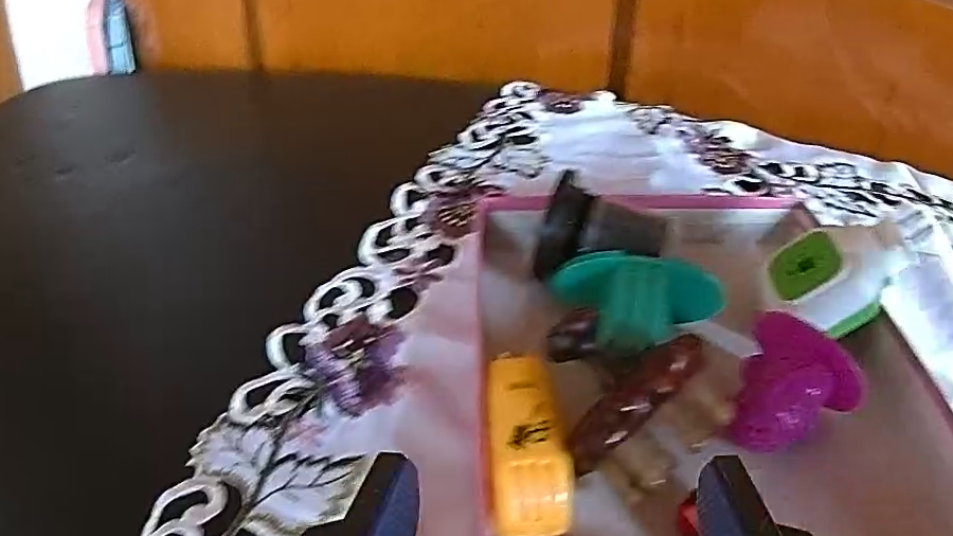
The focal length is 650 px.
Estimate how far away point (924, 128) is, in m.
0.528
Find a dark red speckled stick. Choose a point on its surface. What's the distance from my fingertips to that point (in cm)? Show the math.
Where the fingertips would meet: pixel (553, 466), depth: about 13.1 cm
Dark red speckled stick: pixel (630, 421), depth: about 20.5 cm
Ahead = object depth - fingertip depth = 20.5 - 13.1 = 7.4 cm
Right of the fingertips: about 2.4 cm
Down from the fingertips: about 0.5 cm
Distance = sqrt(ahead^2 + right^2 + down^2) = sqrt(7.4^2 + 2.4^2 + 0.5^2) = 7.8 cm
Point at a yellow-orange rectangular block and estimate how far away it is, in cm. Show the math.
Location: (526, 442)
Edges: (487, 449), (566, 446)
Apparent size = sqrt((566 - 487)^2 + (449 - 446)^2) = 79 px
True size: about 2.6 cm
Distance from the camera = focal length * true size / apparent size = 650 * 2.6 / 79 = 21.4 cm
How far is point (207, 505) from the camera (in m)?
0.219
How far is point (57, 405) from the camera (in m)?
0.250
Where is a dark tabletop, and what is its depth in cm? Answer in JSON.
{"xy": [64, 278], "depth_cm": 32.7}
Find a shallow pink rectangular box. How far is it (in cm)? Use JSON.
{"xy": [489, 489], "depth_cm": 20.6}
